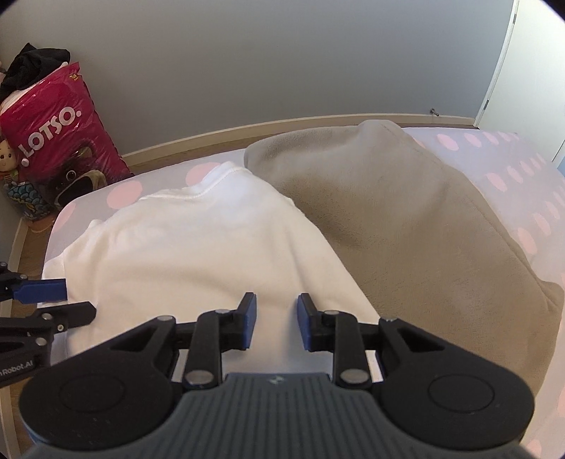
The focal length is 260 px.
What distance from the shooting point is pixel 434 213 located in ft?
0.912

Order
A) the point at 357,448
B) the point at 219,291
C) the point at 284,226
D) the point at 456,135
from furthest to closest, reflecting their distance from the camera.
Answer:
the point at 456,135
the point at 284,226
the point at 219,291
the point at 357,448

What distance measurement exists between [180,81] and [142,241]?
3.722 feet

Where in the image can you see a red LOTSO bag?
(53, 138)

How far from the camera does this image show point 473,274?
0.754 ft

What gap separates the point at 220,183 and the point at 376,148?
25.4 centimetres

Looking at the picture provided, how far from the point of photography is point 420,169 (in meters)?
0.322

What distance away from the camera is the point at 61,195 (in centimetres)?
77.2

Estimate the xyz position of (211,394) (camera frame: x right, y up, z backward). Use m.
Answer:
(-0.014, -0.035, -0.048)

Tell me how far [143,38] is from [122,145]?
58.7 centimetres

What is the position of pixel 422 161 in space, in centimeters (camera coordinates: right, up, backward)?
(21.1, 10.6, -33.4)

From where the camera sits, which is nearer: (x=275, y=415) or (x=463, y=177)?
(x=275, y=415)

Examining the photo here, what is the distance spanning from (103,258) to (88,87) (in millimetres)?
1194

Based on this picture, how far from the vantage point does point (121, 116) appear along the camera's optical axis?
1.011 metres

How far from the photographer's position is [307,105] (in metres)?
1.288

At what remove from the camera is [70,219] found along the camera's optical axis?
1.247ft

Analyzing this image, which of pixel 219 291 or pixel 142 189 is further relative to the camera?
pixel 142 189

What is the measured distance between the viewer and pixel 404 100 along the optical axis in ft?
4.483

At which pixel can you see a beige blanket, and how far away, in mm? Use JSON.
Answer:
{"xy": [417, 226], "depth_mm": 269}
